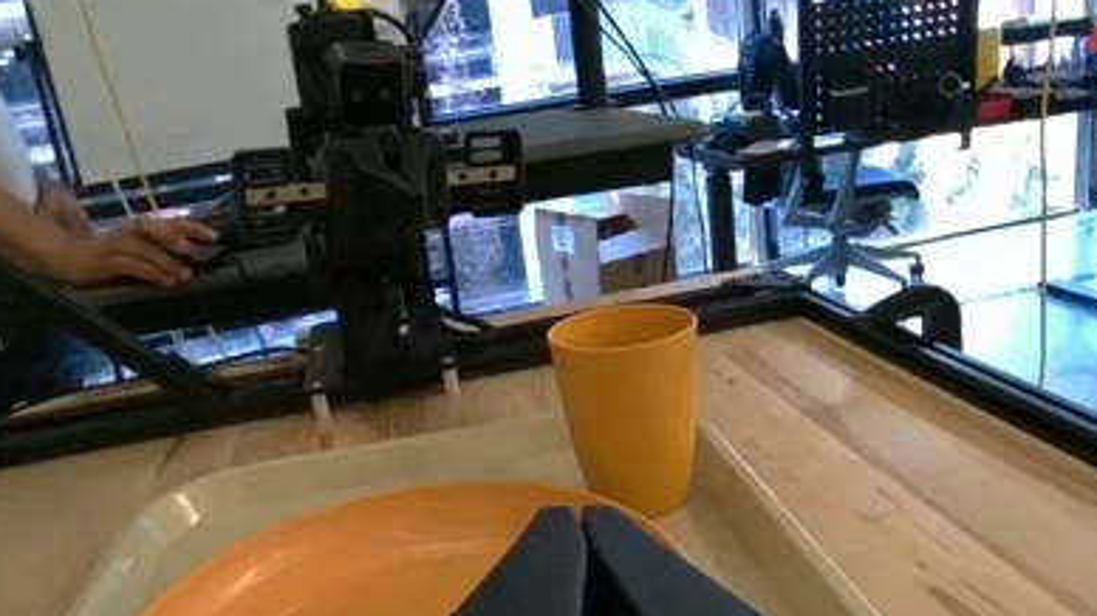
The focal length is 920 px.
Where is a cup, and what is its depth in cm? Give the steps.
Position in the image: (631, 456)
Endpoints: (566, 411), (696, 411)
Span in pixels = 696 - 566 = 130 px
Physical span ~ 6.9 cm
Depth = focal length * physical span / span in pixels = 920 * 6.9 / 130 = 48.8 cm
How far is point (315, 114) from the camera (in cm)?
61.8
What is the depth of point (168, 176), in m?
3.17
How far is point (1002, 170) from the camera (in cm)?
365.8
